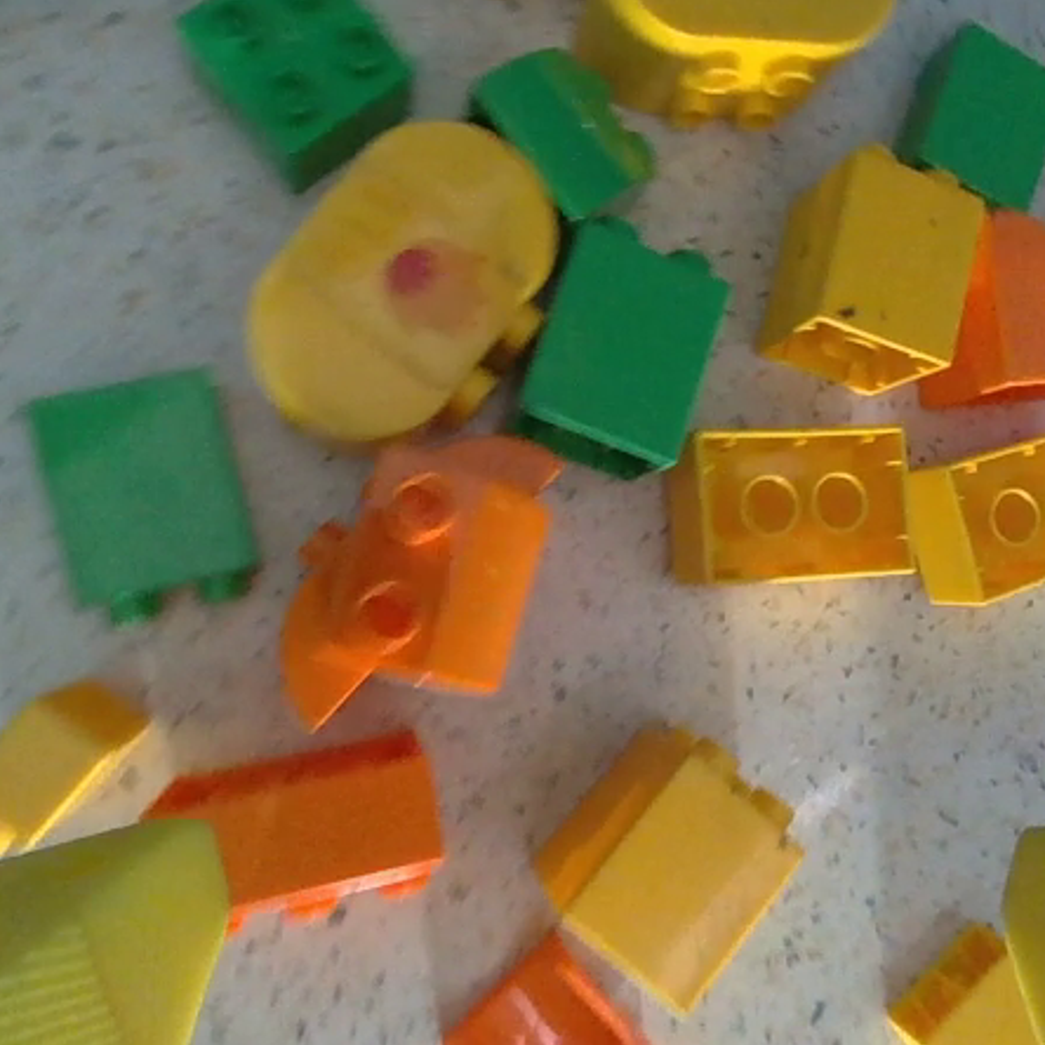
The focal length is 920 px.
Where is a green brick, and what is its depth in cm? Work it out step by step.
Pixel: (288, 48)
Endpoints: (233, 110), (368, 11)
Span in pixels = sqrt((368 - 233)^2 + (110 - 11)^2) = 167 px
Actual span: about 3.3 cm
Distance = focal length * actual span / span in pixels = 920 * 3.3 / 167 = 18.2 cm
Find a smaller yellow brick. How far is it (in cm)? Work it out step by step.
Pixel: (64, 742)
Endpoints: (4, 727), (76, 798)
Span in pixels = sqrt((76 - 4)^2 + (798 - 727)^2) = 101 px
Actual span: about 1.6 cm
Distance = focal length * actual span / span in pixels = 920 * 1.6 / 101 = 14.6 cm
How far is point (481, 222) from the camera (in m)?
0.166
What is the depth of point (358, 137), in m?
0.184
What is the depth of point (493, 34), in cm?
20.1
